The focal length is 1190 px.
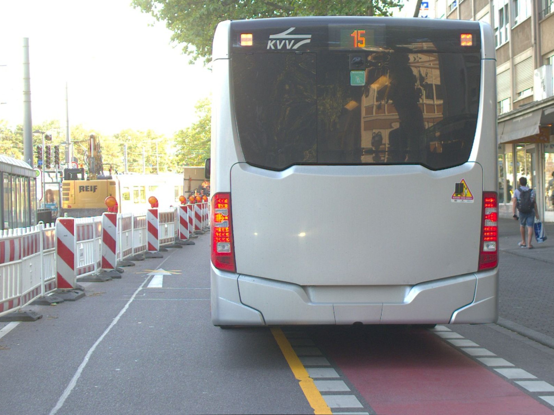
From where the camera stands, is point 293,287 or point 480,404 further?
point 293,287

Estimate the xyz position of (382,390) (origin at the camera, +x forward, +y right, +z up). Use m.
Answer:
(9.31, 0.83, -1.43)

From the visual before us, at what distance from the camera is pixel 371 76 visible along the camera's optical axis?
984 cm

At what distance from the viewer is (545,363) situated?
35.4 feet

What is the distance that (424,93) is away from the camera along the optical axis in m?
9.86

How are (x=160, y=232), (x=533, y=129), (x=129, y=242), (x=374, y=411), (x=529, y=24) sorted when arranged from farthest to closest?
(x=529, y=24) > (x=533, y=129) > (x=160, y=232) > (x=129, y=242) > (x=374, y=411)

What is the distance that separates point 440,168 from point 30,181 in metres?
35.9

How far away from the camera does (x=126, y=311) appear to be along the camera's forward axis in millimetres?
15530

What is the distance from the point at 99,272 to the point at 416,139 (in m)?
11.4

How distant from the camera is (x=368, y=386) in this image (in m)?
9.39

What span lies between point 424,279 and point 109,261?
40.0ft

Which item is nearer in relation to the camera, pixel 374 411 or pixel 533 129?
pixel 374 411

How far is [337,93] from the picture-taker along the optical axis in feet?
32.3

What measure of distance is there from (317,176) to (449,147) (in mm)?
1124

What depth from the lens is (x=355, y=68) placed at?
9.83m

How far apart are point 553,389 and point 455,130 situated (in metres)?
2.24

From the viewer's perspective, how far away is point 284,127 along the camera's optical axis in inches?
387

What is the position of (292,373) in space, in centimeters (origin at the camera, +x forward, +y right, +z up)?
(1003, 13, -139)

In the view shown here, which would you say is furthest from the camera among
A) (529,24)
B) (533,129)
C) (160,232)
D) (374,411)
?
(529,24)

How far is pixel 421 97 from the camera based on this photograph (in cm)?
990

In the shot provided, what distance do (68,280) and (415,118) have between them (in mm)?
8686

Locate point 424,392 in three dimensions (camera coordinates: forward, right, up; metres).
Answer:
(9.27, 1.15, -1.43)

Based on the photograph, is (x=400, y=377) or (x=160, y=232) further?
(x=160, y=232)
